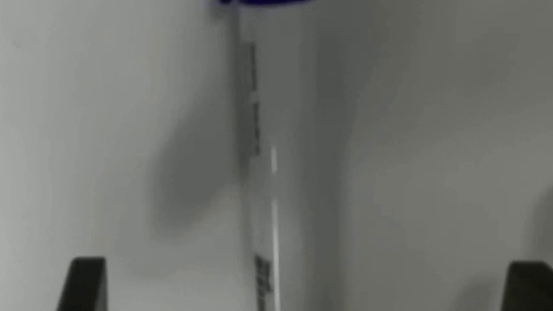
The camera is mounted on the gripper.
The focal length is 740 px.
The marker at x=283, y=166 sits 17.0 centimeters from the camera.
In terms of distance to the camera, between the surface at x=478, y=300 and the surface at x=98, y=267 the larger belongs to the surface at x=478, y=300.
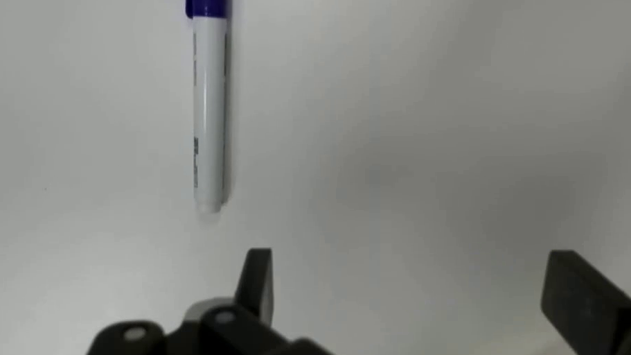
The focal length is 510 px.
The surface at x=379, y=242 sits 27.0 centimeters from the camera.
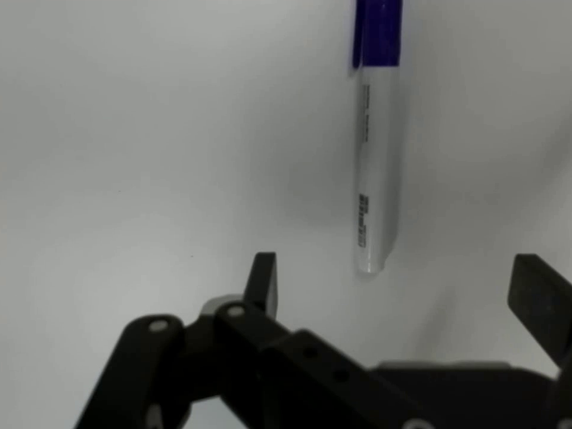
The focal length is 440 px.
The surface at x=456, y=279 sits 22.0 centimeters from the camera.
